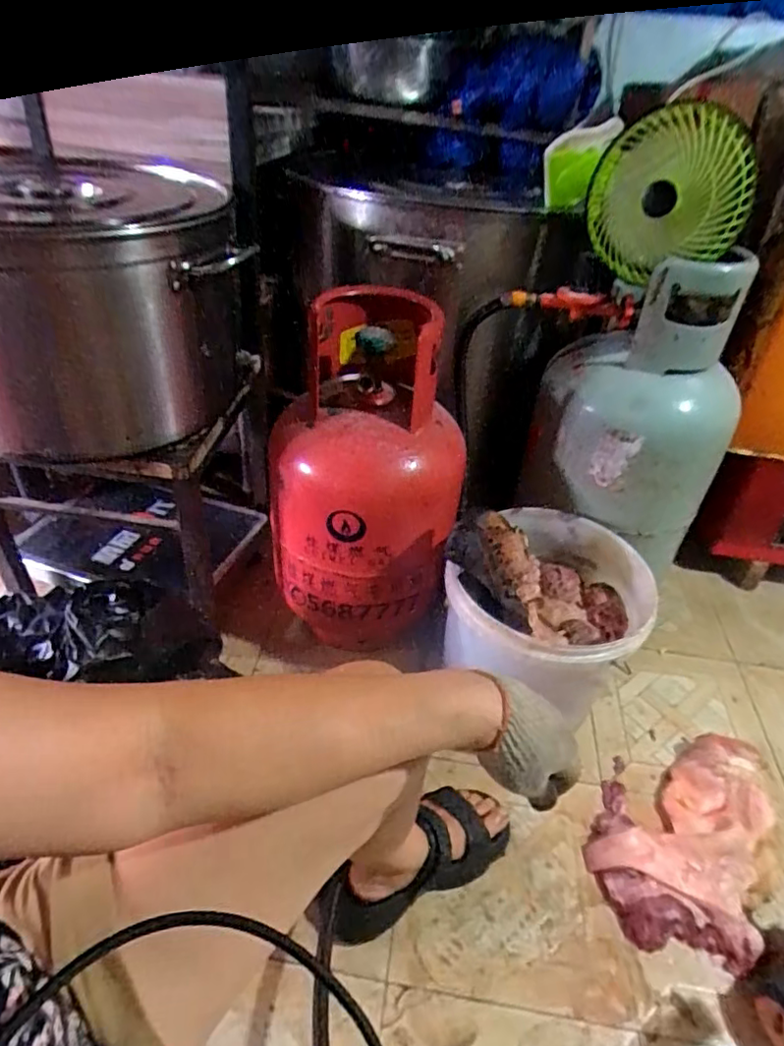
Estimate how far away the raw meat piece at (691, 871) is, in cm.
87.0
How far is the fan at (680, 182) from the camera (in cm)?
89.7
